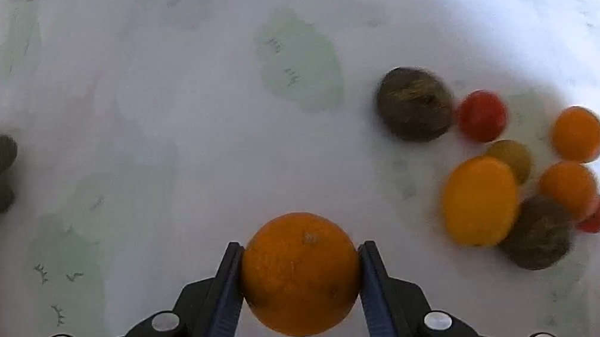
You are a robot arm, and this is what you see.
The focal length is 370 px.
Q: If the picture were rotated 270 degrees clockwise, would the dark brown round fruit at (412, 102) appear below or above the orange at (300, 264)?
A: above
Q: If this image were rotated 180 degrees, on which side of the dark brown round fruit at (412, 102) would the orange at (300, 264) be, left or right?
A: right
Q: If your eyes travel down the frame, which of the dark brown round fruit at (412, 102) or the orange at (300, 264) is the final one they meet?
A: the orange
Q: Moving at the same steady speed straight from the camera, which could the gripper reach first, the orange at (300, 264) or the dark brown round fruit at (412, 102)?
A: the orange
